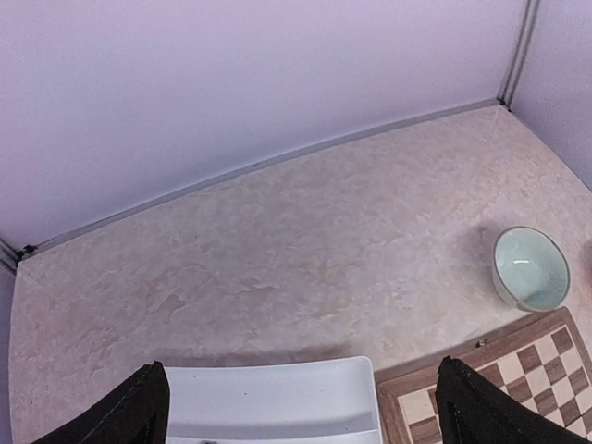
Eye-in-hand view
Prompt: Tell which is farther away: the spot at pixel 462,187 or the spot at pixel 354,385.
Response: the spot at pixel 462,187

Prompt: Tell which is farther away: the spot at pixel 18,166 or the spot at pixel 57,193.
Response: the spot at pixel 57,193

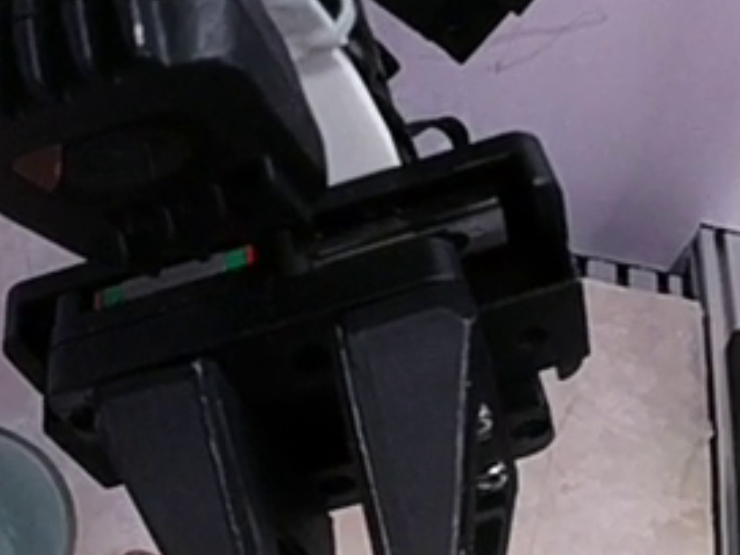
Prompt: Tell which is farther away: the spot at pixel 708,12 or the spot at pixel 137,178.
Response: the spot at pixel 708,12

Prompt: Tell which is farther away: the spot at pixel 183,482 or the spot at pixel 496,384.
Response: the spot at pixel 496,384

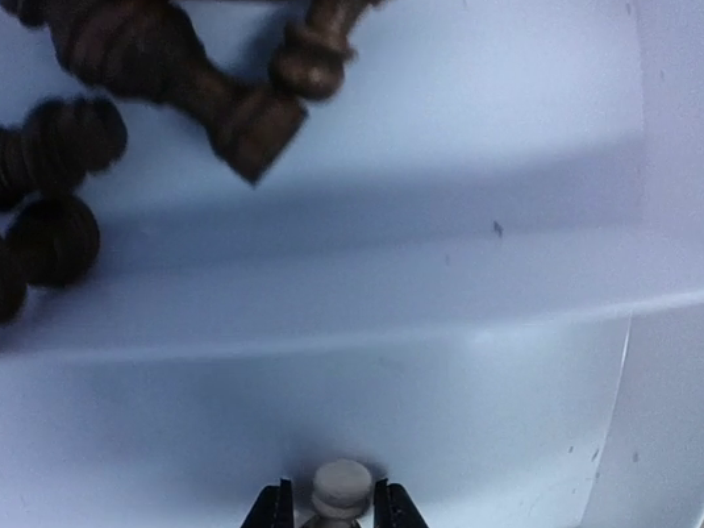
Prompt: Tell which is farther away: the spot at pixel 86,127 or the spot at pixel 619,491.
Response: the spot at pixel 619,491

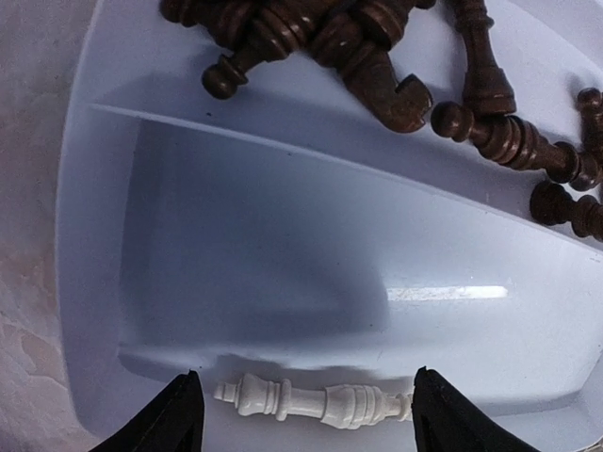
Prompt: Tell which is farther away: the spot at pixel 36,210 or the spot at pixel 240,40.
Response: the spot at pixel 36,210

